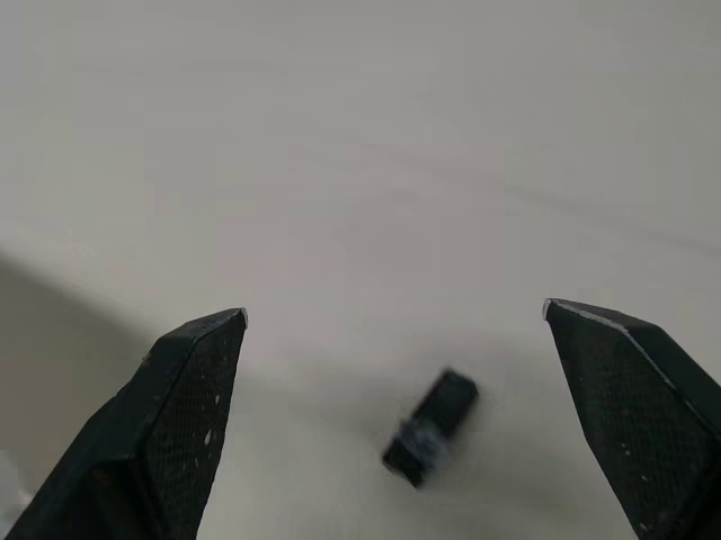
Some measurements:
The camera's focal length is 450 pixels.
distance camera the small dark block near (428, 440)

13.4 centimeters

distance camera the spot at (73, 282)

18.5 centimeters

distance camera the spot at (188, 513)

6.9 centimeters

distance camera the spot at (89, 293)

18.2 centimeters

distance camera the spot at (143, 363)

6.8 centimeters

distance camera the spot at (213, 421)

8.1 centimeters

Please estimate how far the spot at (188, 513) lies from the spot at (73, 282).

15.2 centimeters

